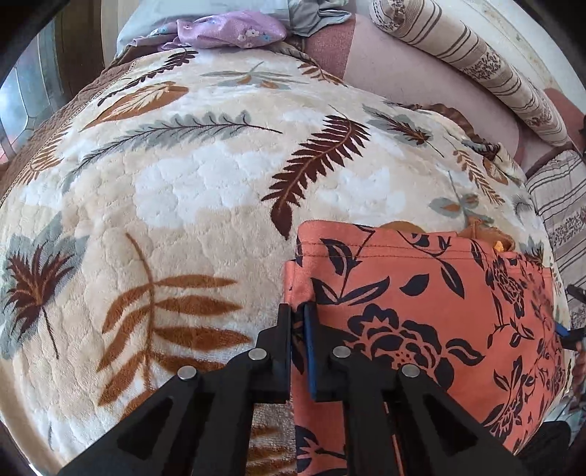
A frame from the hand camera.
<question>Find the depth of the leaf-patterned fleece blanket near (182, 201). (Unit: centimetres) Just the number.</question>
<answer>15.0</answer>
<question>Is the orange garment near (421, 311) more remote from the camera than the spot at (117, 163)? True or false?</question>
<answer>false</answer>
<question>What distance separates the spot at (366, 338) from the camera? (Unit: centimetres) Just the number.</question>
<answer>10.8</answer>
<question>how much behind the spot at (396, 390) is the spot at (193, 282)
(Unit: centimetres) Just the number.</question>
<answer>6.2</answer>
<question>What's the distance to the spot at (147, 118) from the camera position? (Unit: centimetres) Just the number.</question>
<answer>19.6</answer>
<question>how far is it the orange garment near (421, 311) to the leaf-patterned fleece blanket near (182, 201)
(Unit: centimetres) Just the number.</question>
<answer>17.9</answer>
